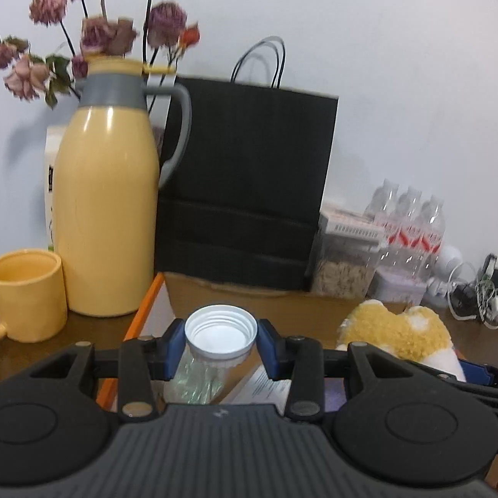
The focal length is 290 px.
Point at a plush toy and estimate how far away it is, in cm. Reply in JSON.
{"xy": [415, 334], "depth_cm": 16.9}
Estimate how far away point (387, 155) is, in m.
0.482
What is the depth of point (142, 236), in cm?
34.0
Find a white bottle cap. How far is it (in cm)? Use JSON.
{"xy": [234, 332], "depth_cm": 13.4}
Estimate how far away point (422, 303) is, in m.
0.507
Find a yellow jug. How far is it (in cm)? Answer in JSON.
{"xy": [106, 165], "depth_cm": 28.1}
